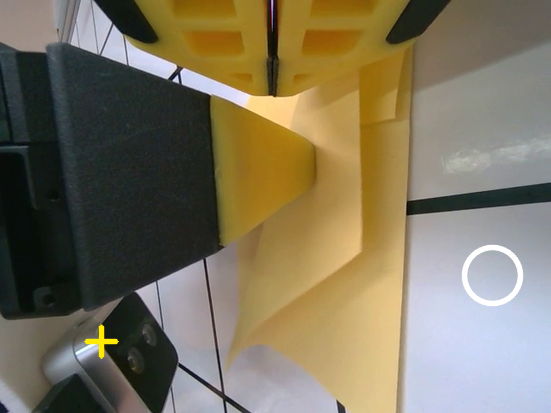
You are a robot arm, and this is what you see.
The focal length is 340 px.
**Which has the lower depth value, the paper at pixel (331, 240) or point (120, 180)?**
Point (120, 180)

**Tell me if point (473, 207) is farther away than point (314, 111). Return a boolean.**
False

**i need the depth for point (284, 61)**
About 0.071 m

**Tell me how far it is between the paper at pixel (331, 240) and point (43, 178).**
About 0.086 m

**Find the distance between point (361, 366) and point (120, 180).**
About 0.097 m

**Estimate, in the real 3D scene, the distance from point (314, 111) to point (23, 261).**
About 0.095 m

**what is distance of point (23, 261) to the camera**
About 0.078 m

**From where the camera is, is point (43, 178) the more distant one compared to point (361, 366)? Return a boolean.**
False

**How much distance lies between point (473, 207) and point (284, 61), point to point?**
About 0.057 m

